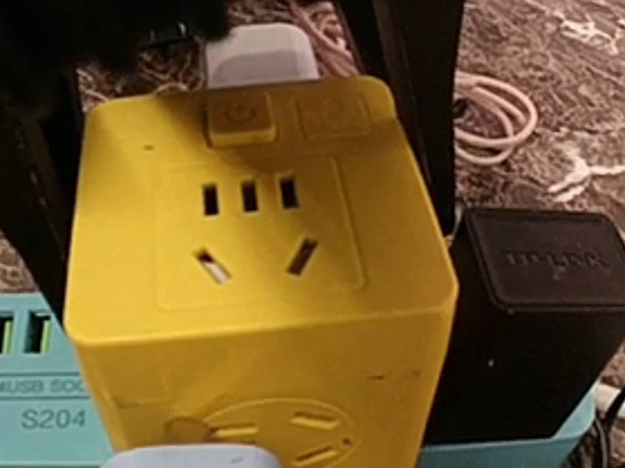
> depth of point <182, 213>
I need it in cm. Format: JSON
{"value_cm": 12.1}
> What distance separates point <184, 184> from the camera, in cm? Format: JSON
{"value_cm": 12.5}
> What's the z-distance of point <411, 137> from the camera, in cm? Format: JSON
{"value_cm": 13.5}
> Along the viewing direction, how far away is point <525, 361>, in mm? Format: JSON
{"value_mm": 142}
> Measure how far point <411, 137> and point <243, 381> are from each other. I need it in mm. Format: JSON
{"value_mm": 53}
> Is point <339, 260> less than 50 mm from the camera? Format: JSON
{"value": false}
